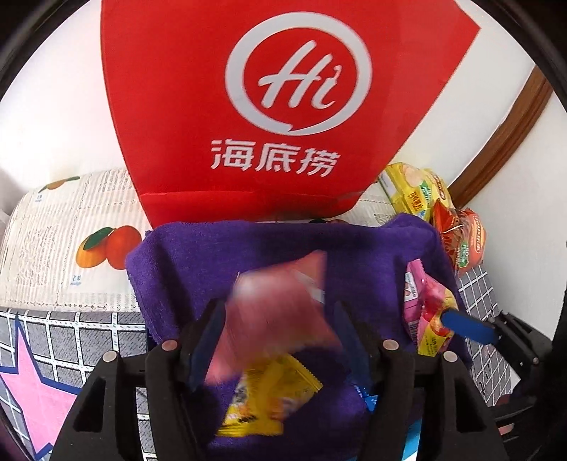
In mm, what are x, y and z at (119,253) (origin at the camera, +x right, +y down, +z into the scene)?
(-156, 7, 170)

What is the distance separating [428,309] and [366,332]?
0.466 ft

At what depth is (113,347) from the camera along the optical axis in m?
0.13

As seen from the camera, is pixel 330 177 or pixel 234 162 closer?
pixel 234 162

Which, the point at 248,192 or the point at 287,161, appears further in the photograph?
the point at 248,192

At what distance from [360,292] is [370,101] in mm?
174

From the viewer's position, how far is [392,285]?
0.734ft

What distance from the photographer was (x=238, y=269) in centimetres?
18.0

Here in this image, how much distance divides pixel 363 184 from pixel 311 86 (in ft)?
0.39

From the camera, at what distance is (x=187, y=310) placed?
156 millimetres

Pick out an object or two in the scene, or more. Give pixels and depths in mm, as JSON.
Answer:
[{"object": "purple towel", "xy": [220, 255], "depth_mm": 173}]

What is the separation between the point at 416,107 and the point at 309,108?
8.6 centimetres

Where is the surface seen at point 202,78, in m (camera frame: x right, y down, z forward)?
(-0.040, -0.087, 0.083)

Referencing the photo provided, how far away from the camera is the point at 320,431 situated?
134mm

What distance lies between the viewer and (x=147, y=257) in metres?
0.14

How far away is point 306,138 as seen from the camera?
0.441 feet

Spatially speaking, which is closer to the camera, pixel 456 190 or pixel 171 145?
pixel 171 145

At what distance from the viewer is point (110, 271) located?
159 millimetres
